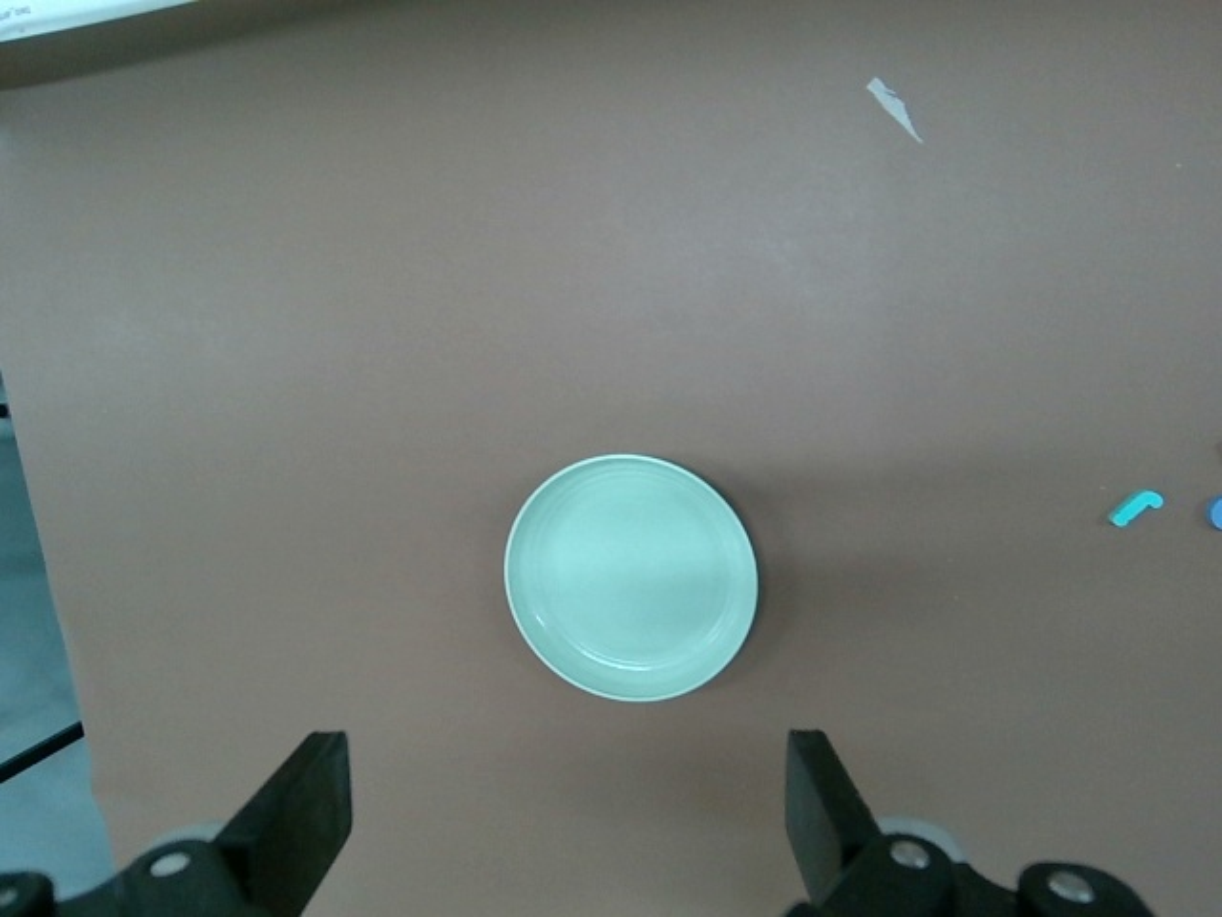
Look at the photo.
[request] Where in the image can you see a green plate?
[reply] 631,579
